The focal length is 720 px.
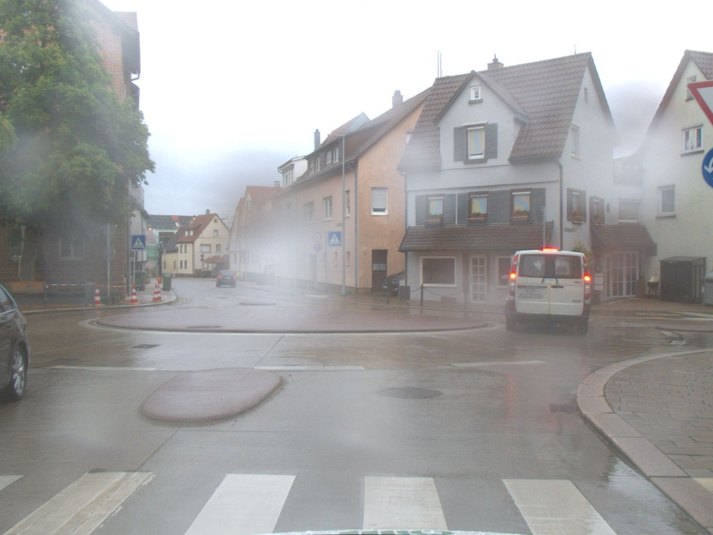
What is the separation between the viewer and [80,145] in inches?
1095

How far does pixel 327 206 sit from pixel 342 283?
20.3 feet

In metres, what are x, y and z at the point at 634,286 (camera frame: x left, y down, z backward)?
(-13.17, 0.84, -34.02)

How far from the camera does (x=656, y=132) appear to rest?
9.46 m

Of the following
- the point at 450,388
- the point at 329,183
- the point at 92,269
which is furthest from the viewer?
the point at 329,183

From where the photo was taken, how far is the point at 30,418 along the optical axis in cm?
724

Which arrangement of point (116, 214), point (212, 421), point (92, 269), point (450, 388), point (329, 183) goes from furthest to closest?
point (329, 183) → point (92, 269) → point (116, 214) → point (450, 388) → point (212, 421)

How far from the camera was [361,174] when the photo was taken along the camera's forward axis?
1511 inches

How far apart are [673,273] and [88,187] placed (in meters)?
24.3

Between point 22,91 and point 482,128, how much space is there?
17784mm

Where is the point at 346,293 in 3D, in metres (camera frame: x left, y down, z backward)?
(0.51, 1.30, -38.52)

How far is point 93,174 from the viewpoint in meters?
27.2

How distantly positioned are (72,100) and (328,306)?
17.0 metres

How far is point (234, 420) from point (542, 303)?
1042 cm

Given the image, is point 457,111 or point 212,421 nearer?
point 212,421

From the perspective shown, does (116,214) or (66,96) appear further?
(116,214)

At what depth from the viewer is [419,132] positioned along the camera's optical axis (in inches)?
1282

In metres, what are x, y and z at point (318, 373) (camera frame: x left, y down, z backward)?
(0.52, 1.40, -9.96)

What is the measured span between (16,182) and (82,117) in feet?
11.0

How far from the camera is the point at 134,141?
2994cm

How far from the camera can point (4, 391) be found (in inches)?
323

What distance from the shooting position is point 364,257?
126ft

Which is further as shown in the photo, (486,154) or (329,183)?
(329,183)
